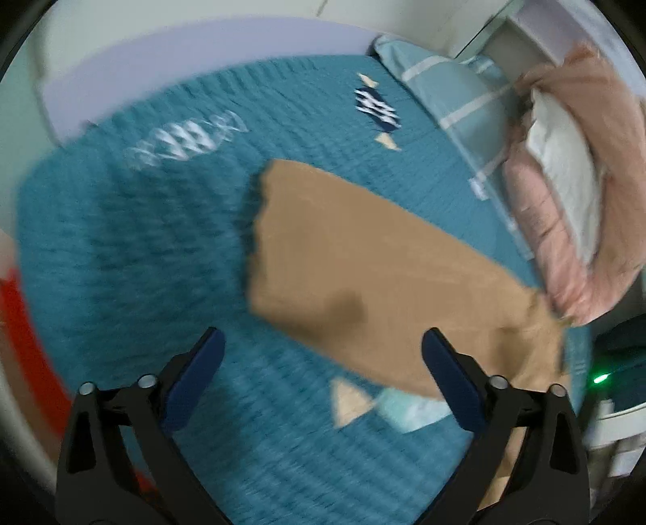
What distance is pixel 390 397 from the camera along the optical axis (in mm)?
155

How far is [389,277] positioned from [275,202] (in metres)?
0.09

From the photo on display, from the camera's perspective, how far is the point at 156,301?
107 mm

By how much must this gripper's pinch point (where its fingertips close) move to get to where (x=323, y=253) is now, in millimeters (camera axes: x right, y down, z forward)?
(0, -38, 14)

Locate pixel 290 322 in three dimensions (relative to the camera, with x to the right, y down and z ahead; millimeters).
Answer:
(-18, 34, 132)

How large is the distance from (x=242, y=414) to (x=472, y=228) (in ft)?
1.06

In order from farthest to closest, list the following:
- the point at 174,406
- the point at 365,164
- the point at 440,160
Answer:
1. the point at 440,160
2. the point at 365,164
3. the point at 174,406

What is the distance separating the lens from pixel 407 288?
0.544ft

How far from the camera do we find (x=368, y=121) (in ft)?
0.78

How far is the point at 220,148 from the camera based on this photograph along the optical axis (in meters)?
0.15

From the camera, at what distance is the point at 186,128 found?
139mm

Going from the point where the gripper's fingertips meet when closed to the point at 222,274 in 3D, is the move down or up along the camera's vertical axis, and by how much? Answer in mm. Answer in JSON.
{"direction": "up", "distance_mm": 27}

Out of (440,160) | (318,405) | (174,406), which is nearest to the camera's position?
(174,406)

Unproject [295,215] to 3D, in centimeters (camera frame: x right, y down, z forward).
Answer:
(-1.6, -2.6, 14.3)

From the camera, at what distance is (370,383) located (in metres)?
0.15

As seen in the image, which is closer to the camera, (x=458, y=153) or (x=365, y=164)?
(x=365, y=164)

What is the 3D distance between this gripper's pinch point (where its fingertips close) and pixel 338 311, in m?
0.01

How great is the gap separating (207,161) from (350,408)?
186 millimetres

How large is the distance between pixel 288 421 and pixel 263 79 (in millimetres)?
276

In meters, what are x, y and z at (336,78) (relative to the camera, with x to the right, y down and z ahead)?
(0.016, -0.218, 0.240)

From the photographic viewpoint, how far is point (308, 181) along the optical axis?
0.15m

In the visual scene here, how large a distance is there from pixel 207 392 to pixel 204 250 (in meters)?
0.08

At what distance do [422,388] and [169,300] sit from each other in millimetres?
174

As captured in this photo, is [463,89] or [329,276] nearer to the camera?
[329,276]

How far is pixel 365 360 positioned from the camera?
141 millimetres

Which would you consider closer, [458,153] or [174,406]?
[174,406]

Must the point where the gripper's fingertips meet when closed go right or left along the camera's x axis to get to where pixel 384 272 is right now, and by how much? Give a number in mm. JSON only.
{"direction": "right", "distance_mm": 41}
